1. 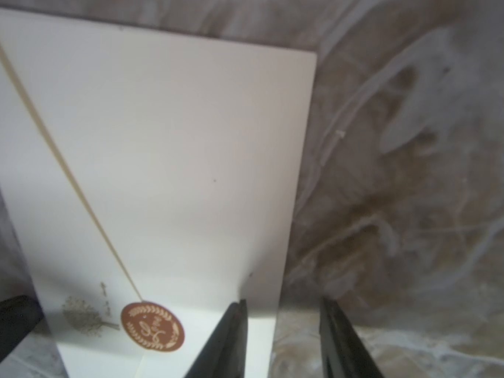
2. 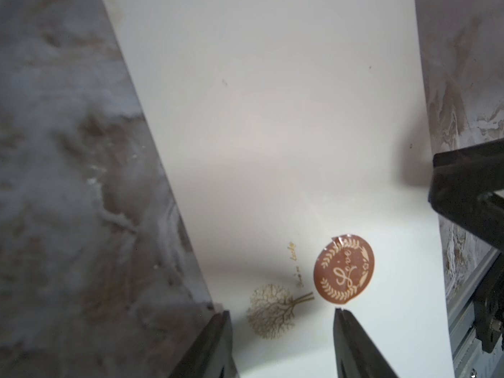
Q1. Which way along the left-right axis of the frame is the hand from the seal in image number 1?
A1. right

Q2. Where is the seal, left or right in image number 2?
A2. right

